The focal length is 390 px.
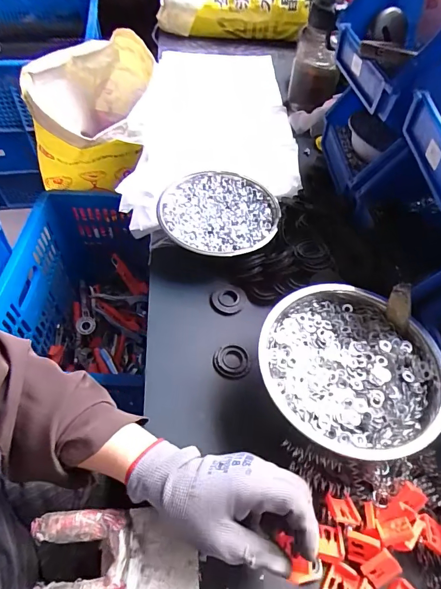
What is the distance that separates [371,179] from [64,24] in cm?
140.3

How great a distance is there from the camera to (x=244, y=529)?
11.62 inches

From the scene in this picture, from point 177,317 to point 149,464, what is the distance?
209 mm

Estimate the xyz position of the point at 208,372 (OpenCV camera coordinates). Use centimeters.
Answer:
(-1.4, 9.2, 45.5)

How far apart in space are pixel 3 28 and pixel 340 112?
4.570 ft

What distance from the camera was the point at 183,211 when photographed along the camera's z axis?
0.555 meters

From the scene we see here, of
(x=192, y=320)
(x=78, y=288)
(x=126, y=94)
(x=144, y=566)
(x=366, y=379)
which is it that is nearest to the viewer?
(x=144, y=566)

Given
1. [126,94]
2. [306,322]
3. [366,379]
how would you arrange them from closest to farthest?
[366,379] → [306,322] → [126,94]

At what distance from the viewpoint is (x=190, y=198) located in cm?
57.0

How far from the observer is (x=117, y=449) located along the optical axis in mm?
338

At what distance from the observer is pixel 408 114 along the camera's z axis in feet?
1.452

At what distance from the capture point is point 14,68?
1031 millimetres

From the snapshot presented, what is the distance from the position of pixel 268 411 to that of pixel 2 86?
1170 millimetres

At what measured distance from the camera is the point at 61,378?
383mm

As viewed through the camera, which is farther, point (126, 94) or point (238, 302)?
point (126, 94)

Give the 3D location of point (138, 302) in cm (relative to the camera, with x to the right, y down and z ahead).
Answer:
(-22.3, 2.0, 104.7)

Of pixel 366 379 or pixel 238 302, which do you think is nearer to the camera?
pixel 366 379

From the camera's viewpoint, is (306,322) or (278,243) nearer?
(306,322)

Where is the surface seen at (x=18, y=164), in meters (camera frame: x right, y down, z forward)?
(-0.659, -0.424, 1.256)

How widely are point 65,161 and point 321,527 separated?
77.4 cm

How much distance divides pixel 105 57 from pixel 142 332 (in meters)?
0.677

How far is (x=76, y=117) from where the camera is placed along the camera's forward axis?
0.947 metres

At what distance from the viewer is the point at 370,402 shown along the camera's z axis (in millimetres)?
374
